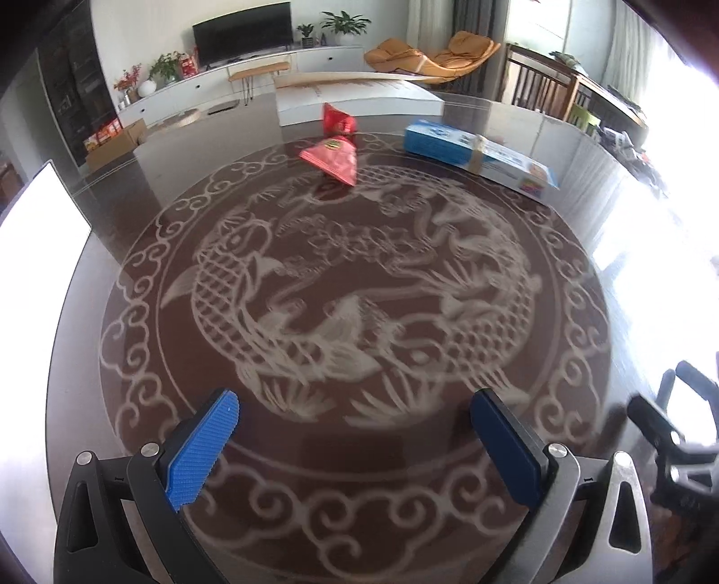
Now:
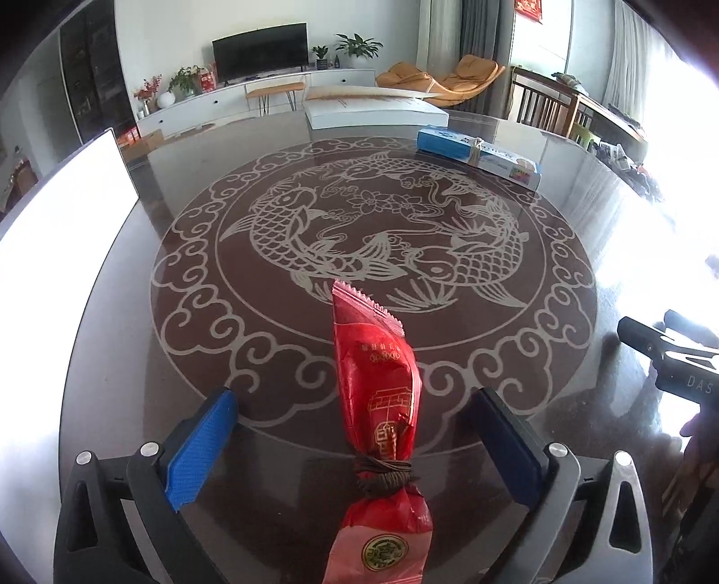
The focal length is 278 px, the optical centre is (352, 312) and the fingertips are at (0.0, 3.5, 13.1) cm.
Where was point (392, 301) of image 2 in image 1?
[358, 412]
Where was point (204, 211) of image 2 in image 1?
[148, 258]
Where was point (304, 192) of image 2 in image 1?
[258, 228]
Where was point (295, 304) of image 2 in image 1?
[242, 411]
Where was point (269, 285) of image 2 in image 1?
[214, 381]
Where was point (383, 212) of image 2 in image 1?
[355, 259]
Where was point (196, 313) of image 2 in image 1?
[143, 411]
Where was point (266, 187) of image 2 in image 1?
[214, 220]
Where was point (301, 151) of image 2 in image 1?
[261, 160]
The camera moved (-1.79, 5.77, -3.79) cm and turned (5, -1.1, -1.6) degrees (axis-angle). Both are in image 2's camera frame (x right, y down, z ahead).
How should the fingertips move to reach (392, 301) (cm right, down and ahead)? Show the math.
Same point in image 1: (358, 412)
Lens distortion: small
Without the rotation = (358, 412) rotated by (-5, 1.1, 1.6) degrees = (360, 441)
Shift in y = 441 - 301 = 140 px
Pixels from centre = 441 - 312 = 129 px
Depth = (focal length * move down - pixels from centre * move ahead) / shift = (278 * 5.77 - 129 * (-3.79)) / 140 = (1604.06 - (-488.91)) / 140 = 2092.97 / 140 = 14.9 cm
Right of the camera = (x - centre x) * depth / focal length = (392 - 352) * 14.9 / 278 = 2.1 cm
Down from the camera = (y - centre y) * depth / focal length = (301 - 312) * 14.9 / 278 = -0.6 cm
From the fingertips = (right, down, depth) - fingertips = (2.1, -0.6, 14.9) - (0.0, 3.5, 13.1) = (2.1, -4.1, 1.8) cm
Would closing now pinch that exact spot? no
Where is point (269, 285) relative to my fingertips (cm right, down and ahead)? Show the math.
Same point in image 1: (214, 381)
Lens distortion: noticeable, but triangulation still works here
Without the rotation = (214, 381) rotated by (-5, 1.1, 1.6) degrees = (215, 403)
Shift in y = 403 - 285 = 118 px
Pixels from centre = 403 - 312 = 91 px
Depth = (focal length * move down - pixels from centre * move ahead) / shift = (278 * 5.77 - 91 * (-3.79)) / 118 = (1604.06 - (-344.89)) / 118 = 1948.95 / 118 = 16.5 cm
Right of the camera = (x - centre x) * depth / focal length = (269 - 352) * 16.5 / 278 = -4.9 cm
Down from the camera = (y - centre y) * depth / focal length = (285 - 312) * 16.5 / 278 = -1.6 cm
From the fingertips = (right, down, depth) - fingertips = (-4.9, -1.6, 16.5) - (0.0, 3.5, 13.1) = (-4.9, -5.1, 3.4) cm
Would closing now pinch that exact spot? no
